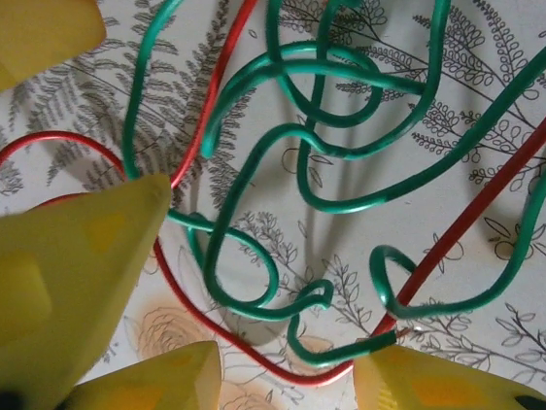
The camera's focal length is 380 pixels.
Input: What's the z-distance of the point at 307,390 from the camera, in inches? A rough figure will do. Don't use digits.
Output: five inches
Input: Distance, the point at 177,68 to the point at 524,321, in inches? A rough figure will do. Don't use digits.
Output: five inches
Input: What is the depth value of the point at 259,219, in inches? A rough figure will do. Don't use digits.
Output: five inches
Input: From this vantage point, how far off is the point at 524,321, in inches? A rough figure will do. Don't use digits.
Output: four inches
